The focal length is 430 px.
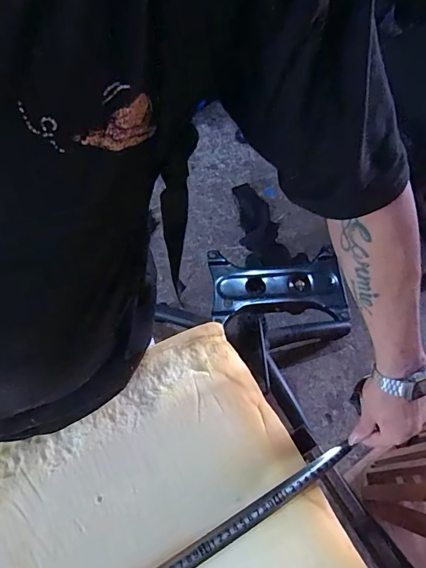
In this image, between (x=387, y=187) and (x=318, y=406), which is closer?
(x=387, y=187)

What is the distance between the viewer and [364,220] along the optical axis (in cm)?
36.8

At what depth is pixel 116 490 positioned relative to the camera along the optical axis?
19.31 inches

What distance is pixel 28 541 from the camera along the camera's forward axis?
46.7 centimetres

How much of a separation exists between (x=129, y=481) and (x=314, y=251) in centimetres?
109.4

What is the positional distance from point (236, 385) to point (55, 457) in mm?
237

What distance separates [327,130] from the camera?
0.30m

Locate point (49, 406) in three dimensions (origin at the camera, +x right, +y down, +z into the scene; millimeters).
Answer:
(-162, 122, 424)

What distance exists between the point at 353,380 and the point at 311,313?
0.24 meters

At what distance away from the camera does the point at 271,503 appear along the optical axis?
1.586 feet

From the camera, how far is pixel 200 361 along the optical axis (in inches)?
22.44

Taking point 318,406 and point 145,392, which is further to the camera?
point 318,406

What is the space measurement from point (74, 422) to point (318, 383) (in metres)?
0.89

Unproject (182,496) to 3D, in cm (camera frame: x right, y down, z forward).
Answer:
(-3.5, 24.7, 48.4)

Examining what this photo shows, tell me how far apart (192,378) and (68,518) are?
0.698ft

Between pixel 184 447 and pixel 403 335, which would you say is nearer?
pixel 403 335

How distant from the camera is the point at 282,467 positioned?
19.73 inches

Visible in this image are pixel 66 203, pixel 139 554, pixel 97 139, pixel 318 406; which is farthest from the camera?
pixel 318 406

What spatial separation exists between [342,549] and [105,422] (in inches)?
12.40

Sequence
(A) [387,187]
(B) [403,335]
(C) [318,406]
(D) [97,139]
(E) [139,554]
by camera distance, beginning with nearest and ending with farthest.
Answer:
(D) [97,139], (A) [387,187], (B) [403,335], (E) [139,554], (C) [318,406]

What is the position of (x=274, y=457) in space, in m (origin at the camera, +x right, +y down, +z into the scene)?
(0.075, 0.211, 0.508)

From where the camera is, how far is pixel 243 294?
0.88 meters

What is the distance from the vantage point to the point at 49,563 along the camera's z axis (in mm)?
458
